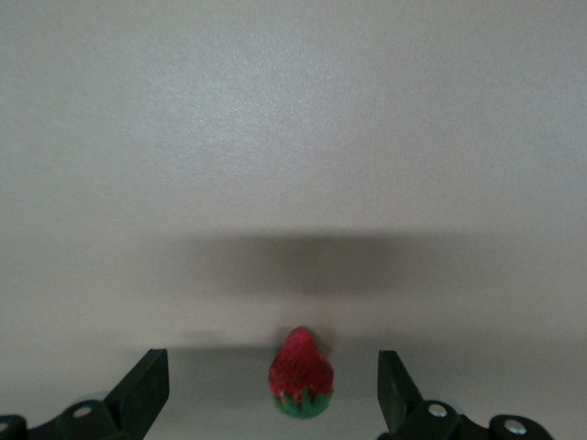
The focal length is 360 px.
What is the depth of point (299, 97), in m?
0.167
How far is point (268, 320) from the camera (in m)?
0.180
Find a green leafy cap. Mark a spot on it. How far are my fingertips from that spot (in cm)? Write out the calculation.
Where the fingertips would meet: at (274, 358), depth ≈ 16.4 cm
Green leafy cap: at (304, 406), depth ≈ 15.8 cm
Ahead = object depth − fingertip depth = 15.8 − 16.4 = -0.6 cm
Right of the fingertips ≈ 1.4 cm
Down from the fingertips ≈ 2.0 cm
Distance = √(ahead² + right² + down²) = √((-0.6)² + 1.4² + 2.0²) = 2.5 cm
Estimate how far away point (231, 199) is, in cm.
17.3
